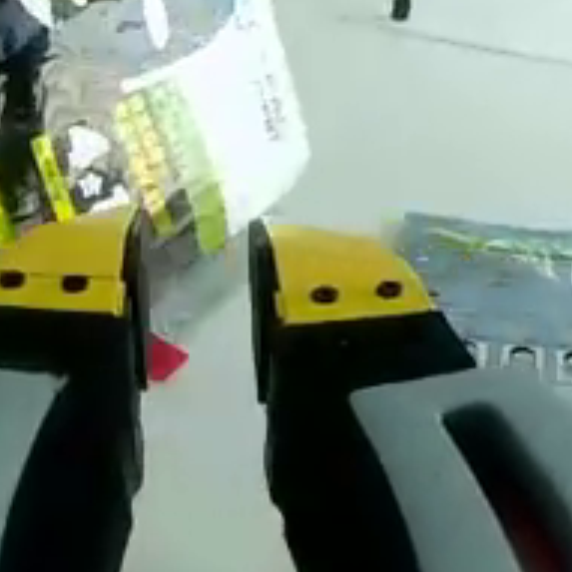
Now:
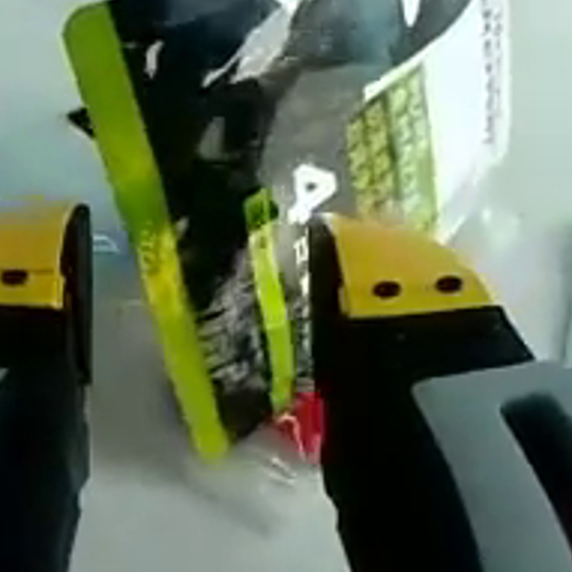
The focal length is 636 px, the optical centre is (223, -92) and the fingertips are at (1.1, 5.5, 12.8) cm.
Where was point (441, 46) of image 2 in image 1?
[193, 62]
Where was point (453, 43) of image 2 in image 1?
[206, 60]
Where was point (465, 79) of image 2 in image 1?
[240, 87]
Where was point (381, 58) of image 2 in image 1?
[135, 66]
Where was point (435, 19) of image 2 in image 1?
[184, 43]
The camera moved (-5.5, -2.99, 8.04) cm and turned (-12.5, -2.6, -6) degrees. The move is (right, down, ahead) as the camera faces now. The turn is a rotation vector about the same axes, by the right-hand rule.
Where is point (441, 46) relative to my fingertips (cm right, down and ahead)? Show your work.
In image 1: (193, 62)
Lens distortion: large, but it mostly cancels out here
Corrected for the turn = (193, 62) rotated by (12.5, 2.6, 6) degrees = (214, -82)
Shift in x = 214 - 441 = -227 px
Pixels from centre = 214 - 223 = -9 px
Depth = (focal length · move right - pixels from centre · move ahead) / shift = (636 · (-5.5) - (-9) · 8.04) / (-227) = (-3498 - (-72.36)) / (-227) = -3425.64 / (-227) = 15.1 cm
Right of the camera ≈ 5.5 cm
Down from the camera ≈ 3.5 cm
Offset = (right, down, depth) - fingertips = (5.5, 3.5, 15.1) - (1.1, 5.5, 12.8) = (4.4, -2.0, 2.3) cm
Between the fingers? no
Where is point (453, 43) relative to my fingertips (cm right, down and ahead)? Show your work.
In image 1: (206, 60)
Lens distortion: large, but it mostly cancels out here
Corrected for the turn = (206, 60) rotated by (12.5, 2.6, 6) degrees = (227, -82)
Shift in x = 227 - 453 = -226 px
Pixels from centre = 227 - 223 = 4 px
Depth = (focal length · move right - pixels from centre · move ahead) / shift = (636 · (-5.5) - 4 · 8.04) / (-226) = (-3498 - 32.16) / (-226) = -3530.16 / (-226) = 15.6 cm
Right of the camera ≈ 6.0 cm
Down from the camera ≈ 3.5 cm
Offset = (right, down, depth) - fingertips = (6.0, 3.5, 15.6) - (1.1, 5.5, 12.8) = (4.9, -2.0, 2.8) cm
Between the fingers? no
